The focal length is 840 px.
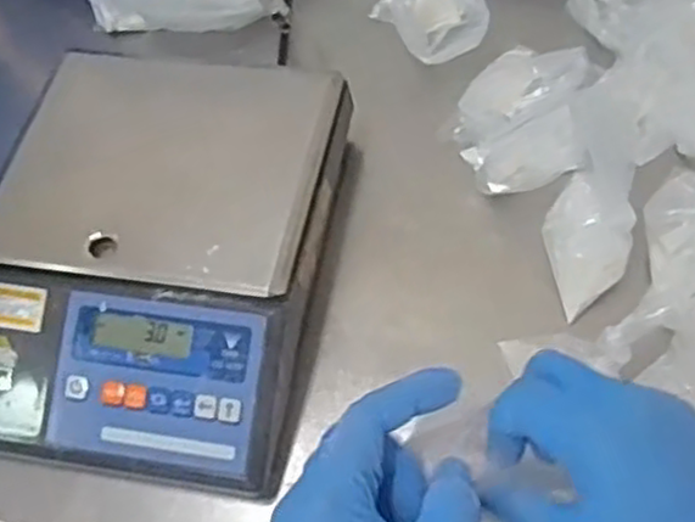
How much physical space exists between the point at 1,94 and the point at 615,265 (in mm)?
608

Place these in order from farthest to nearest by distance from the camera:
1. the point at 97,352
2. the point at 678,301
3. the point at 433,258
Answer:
the point at 433,258, the point at 97,352, the point at 678,301

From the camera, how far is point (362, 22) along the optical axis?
2.601 ft

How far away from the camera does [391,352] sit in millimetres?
656

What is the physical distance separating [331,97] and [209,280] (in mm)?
176

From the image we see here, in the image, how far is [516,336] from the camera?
641 millimetres

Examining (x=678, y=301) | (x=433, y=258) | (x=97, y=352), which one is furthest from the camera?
(x=433, y=258)

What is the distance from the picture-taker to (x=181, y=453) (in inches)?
23.77

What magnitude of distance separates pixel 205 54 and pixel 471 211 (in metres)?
0.34

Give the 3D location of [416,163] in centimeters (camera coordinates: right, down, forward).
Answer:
(6.2, -8.7, 73.2)

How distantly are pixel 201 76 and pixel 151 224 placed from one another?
0.467 feet

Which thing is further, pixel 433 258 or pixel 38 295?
pixel 433 258

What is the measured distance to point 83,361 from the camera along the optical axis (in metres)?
0.62

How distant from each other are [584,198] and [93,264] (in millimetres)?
365

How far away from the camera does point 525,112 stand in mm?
669

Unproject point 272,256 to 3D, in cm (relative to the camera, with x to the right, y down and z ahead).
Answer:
(-5.2, -0.5, 60.4)

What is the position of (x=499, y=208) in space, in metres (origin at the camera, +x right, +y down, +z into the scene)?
(0.128, -0.045, 0.695)

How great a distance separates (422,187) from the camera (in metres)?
0.72

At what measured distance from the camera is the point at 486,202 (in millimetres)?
700

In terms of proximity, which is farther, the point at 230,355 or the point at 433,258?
the point at 433,258

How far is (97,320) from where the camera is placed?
62.0 cm

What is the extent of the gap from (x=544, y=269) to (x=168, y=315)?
0.940 ft
